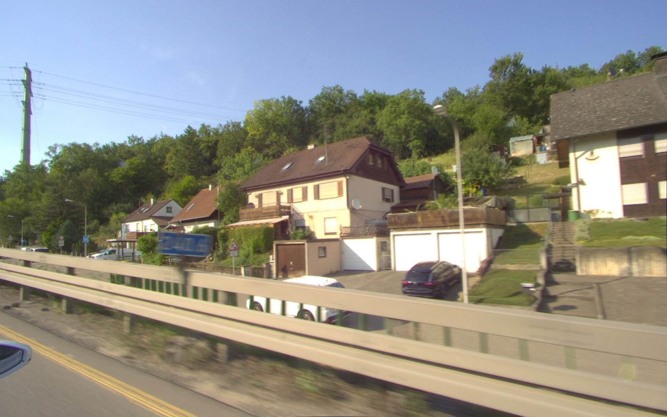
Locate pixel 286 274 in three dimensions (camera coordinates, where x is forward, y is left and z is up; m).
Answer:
(23.16, 3.22, -3.91)

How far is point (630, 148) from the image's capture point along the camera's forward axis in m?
21.6

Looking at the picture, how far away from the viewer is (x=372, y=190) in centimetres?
2937

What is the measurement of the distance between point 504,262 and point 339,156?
52.0 feet

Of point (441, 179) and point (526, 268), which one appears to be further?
point (441, 179)

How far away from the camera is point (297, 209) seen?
29.5m

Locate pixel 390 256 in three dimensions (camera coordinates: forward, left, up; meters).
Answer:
(24.72, -4.08, -2.90)

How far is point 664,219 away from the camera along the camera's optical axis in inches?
763

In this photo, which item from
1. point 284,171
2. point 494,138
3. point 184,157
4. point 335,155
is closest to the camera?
point 335,155

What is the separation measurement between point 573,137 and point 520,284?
13.7 m

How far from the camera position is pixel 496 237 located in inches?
848

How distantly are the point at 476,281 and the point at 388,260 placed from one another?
864cm

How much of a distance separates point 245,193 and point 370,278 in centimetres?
2166

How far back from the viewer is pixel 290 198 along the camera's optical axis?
98.3 ft

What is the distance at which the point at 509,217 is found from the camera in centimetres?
2435

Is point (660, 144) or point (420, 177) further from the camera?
point (420, 177)

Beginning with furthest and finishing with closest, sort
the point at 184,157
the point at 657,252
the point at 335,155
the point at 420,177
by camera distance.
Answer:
the point at 184,157 > the point at 420,177 > the point at 335,155 > the point at 657,252

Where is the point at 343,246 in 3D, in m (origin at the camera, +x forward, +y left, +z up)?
(24.93, -0.71, -2.19)

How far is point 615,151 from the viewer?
72.3 feet

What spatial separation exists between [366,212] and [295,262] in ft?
27.3

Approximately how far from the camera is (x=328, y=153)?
31.4 m

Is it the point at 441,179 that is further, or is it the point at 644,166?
the point at 441,179

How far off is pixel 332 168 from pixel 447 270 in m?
13.6
